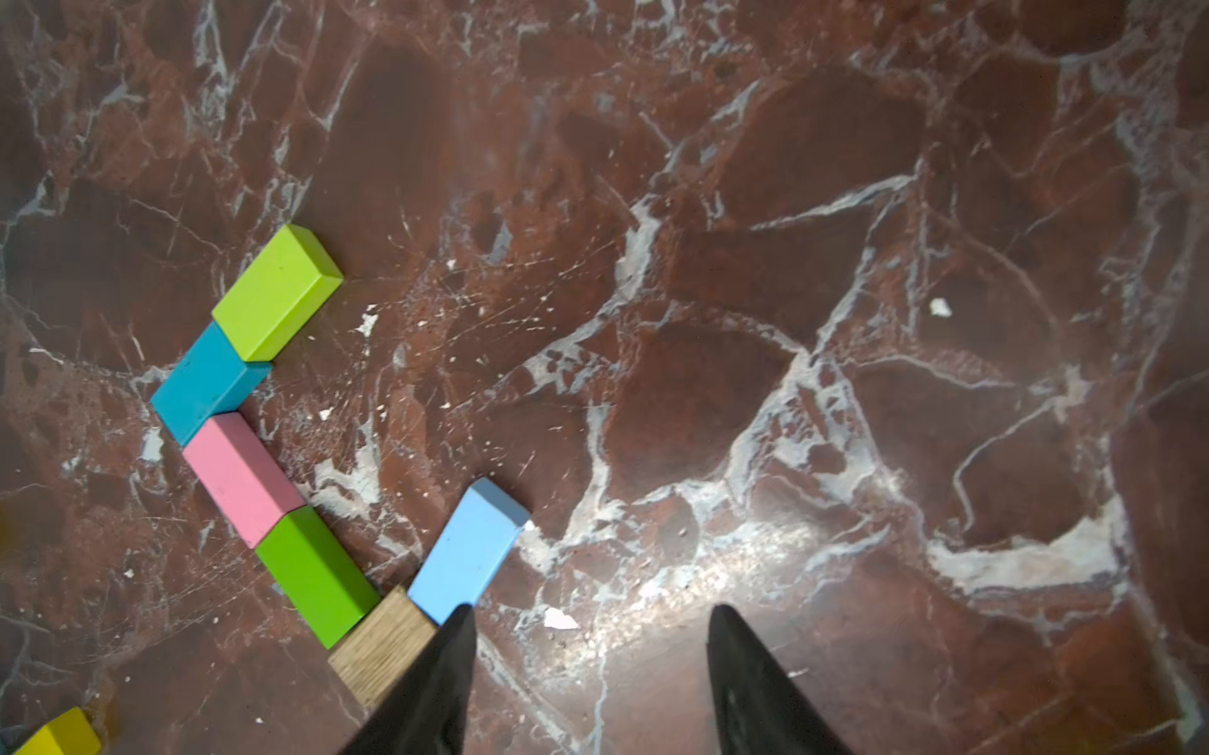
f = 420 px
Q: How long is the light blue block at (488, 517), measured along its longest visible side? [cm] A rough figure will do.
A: 6 cm.
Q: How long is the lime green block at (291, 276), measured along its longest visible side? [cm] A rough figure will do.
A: 6 cm.
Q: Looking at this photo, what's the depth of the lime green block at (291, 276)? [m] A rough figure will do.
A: 0.20 m.
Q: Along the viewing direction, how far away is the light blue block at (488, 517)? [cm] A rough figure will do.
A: 19 cm.
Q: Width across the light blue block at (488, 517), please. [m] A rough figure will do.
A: 0.03 m.
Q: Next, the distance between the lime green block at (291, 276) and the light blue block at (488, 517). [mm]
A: 139 mm.
